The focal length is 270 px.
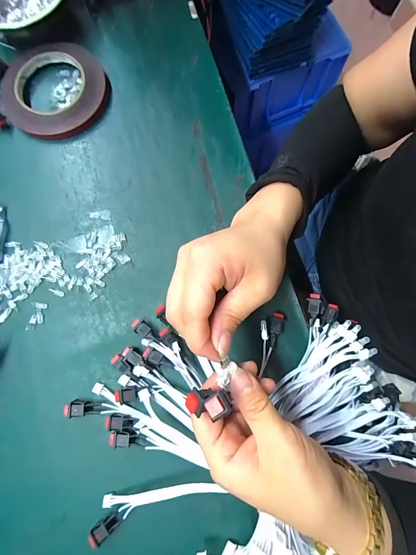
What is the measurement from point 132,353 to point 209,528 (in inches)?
6.76

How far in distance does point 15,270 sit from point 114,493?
238mm

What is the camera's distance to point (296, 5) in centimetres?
54.8

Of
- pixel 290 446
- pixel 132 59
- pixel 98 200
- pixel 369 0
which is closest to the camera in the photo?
pixel 290 446

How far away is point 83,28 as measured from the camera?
0.35 meters

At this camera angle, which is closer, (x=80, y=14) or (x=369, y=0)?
(x=80, y=14)

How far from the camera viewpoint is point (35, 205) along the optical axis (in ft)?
1.00

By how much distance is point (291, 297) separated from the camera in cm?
27.8

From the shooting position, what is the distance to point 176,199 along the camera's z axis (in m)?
0.30

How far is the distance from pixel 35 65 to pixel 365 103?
378 mm

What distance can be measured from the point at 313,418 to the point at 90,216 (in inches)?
11.91

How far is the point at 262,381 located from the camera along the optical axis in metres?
0.21

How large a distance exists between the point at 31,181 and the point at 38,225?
0.183 ft

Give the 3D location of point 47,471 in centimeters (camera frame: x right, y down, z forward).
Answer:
(-14.8, 17.9, 25.7)

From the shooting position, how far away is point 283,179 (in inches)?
9.30

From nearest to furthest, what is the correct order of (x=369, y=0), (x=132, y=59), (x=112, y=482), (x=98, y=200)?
(x=112, y=482)
(x=98, y=200)
(x=132, y=59)
(x=369, y=0)

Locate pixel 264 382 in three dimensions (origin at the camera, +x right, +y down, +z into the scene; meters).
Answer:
(0.043, 0.079, 0.205)

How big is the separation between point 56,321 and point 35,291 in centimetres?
3.9

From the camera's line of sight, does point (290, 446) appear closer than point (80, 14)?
Yes

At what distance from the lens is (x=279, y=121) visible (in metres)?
0.87

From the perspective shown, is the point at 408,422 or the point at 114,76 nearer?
the point at 408,422

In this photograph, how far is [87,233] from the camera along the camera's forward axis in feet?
0.97

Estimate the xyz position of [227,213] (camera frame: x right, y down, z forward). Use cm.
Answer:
(2.2, -7.0, 29.4)
